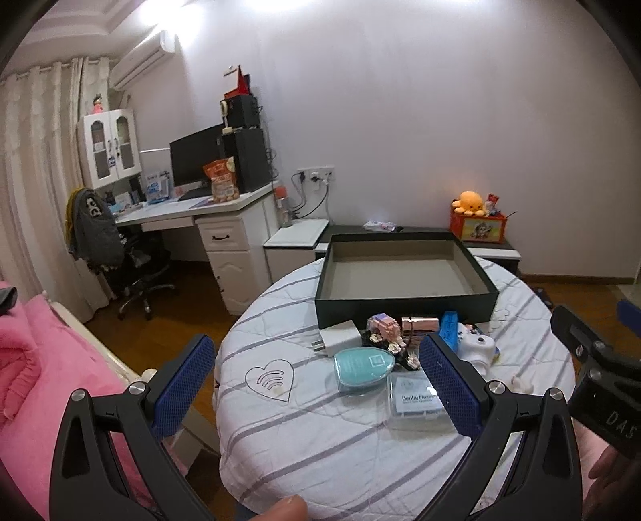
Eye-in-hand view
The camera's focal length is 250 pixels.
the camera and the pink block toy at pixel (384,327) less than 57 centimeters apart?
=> yep
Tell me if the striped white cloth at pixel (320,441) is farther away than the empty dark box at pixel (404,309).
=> nope
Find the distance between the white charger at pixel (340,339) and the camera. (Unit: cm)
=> 31.2 centimeters
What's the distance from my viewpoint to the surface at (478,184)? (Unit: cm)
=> 122.5 centimeters
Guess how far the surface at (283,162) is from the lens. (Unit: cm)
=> 150.3 centimeters
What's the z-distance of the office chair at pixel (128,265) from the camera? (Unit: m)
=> 1.421 meters
